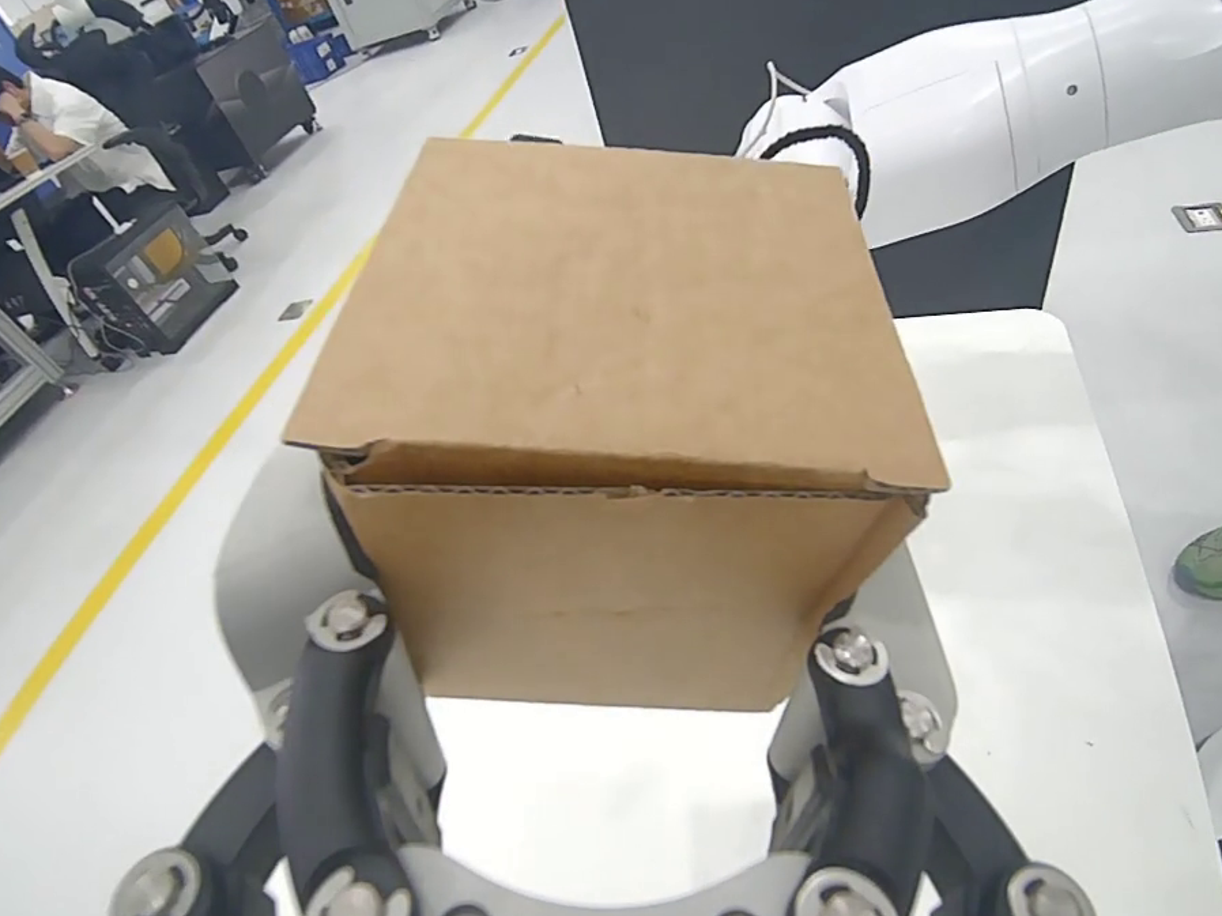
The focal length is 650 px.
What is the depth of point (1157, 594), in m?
1.034
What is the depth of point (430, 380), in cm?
8.5
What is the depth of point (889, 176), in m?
0.381
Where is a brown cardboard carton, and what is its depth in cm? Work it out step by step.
Pixel: (613, 410)
Edge pixels: (297, 408), (935, 445)
Apparent span = √((935 - 297)² + (445 - 408)²) = 639 px
Physical span ≈ 8.1 cm
Depth = focal length · physical span / apparent span = 650 · 8.1 / 639 = 8.2 cm
